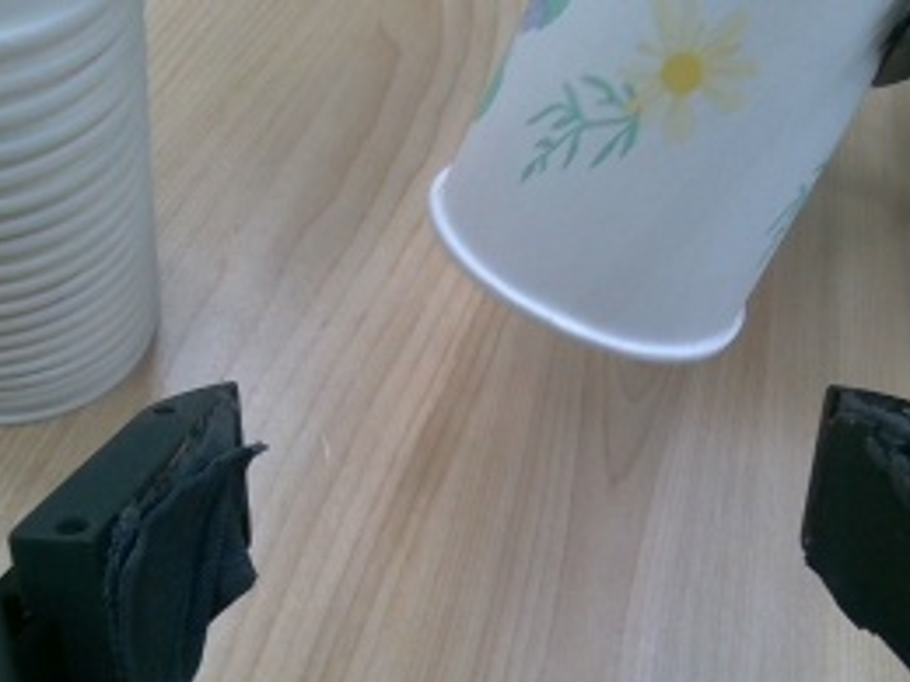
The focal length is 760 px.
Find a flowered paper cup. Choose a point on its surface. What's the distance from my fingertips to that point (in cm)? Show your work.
Where the fingertips would meet: at (519, 434), depth: about 11.2 cm
Flowered paper cup: at (617, 197), depth: about 11.1 cm
Ahead = object depth - fingertip depth = 11.1 - 11.2 = -0.1 cm
Right of the fingertips: about 1.4 cm
Down from the fingertips: about -3.5 cm
Straight-line distance = sqrt(ahead^2 + right^2 + down^2) = sqrt((-0.1)^2 + 1.4^2 + (-3.5)^2) = 3.8 cm
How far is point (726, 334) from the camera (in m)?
0.13
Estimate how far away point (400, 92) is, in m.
0.28
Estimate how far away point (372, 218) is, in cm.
24.5
